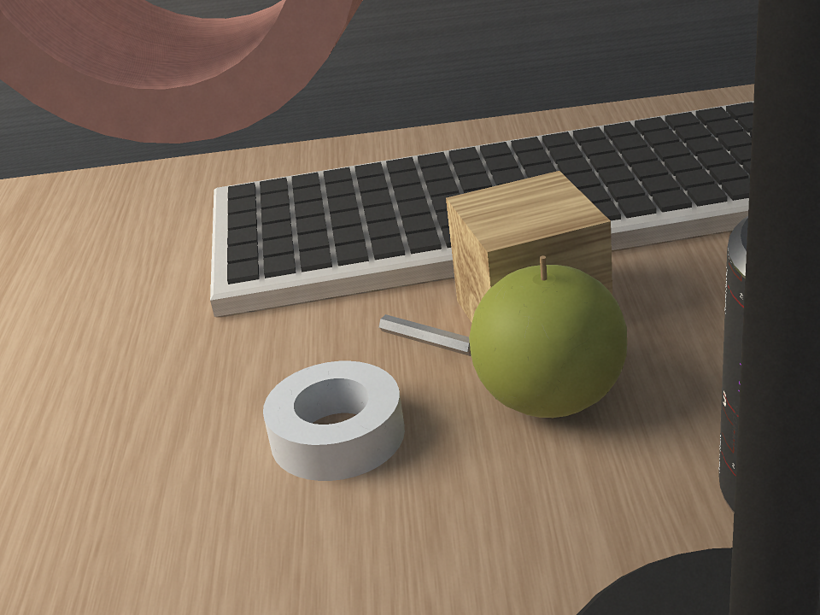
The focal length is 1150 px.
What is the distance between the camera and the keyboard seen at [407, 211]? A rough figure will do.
25 inches.
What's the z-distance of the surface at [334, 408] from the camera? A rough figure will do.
20 inches.
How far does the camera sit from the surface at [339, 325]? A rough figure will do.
22 inches.
